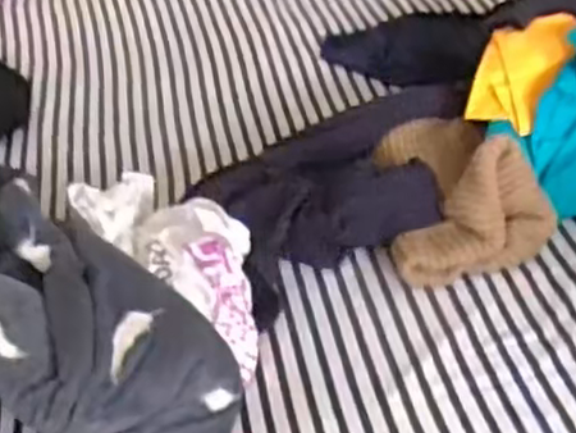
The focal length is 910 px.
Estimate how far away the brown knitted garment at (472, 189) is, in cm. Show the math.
Edge pixels: (374, 150), (556, 228)
Real span ≈ 20.1 cm
Span in pixels = √((556 - 374)² + (228 - 150)²) = 198 px
Distance from the camera = focal length × real span / span in pixels = 910 × 20.1 / 198 = 92.4 cm
